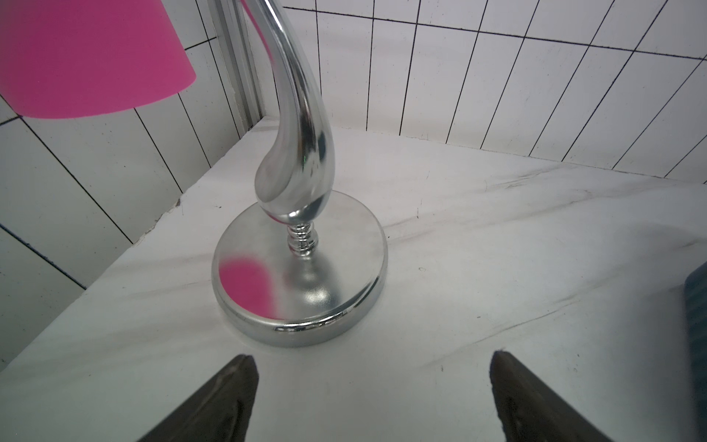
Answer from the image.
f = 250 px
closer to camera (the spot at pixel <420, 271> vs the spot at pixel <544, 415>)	the spot at pixel <544, 415>
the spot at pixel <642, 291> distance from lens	23 cm
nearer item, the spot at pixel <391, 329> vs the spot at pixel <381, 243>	the spot at pixel <391, 329>
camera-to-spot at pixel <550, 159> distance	38 cm
